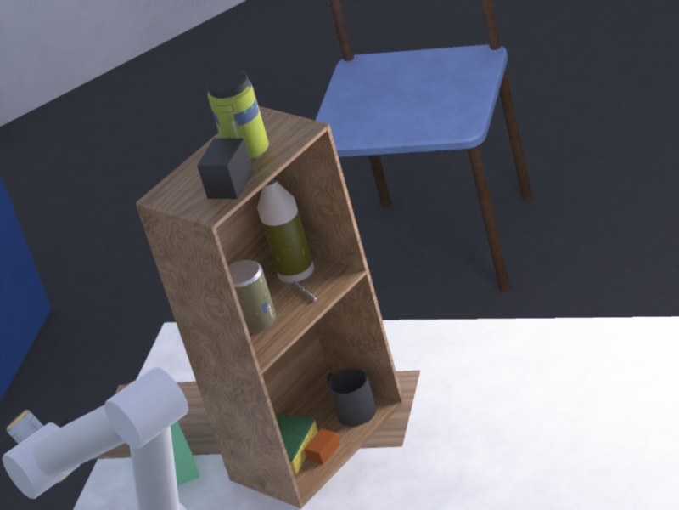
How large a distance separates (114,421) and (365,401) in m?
0.750

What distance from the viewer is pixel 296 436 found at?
400.1cm

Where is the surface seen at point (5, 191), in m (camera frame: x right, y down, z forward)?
(-0.842, -0.159, 5.542)

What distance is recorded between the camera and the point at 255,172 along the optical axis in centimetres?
365.4

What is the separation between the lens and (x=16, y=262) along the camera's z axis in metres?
5.590

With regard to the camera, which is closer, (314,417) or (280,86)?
(314,417)

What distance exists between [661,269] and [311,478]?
164.9 cm

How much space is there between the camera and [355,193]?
19.320 feet

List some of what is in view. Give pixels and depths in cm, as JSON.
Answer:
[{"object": "can", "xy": [252, 295], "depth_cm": 377.3}, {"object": "jar", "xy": [237, 110], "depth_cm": 361.8}]

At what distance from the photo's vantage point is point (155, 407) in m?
3.350

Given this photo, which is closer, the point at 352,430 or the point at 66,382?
the point at 352,430

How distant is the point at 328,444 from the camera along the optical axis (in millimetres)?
3983

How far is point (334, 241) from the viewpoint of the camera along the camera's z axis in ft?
12.804

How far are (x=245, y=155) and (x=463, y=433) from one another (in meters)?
0.710

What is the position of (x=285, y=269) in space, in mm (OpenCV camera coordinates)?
(-96, 26, 3901)

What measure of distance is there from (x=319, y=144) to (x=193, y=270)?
0.315 meters

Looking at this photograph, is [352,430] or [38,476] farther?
[352,430]

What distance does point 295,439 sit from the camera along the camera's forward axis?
399.6cm
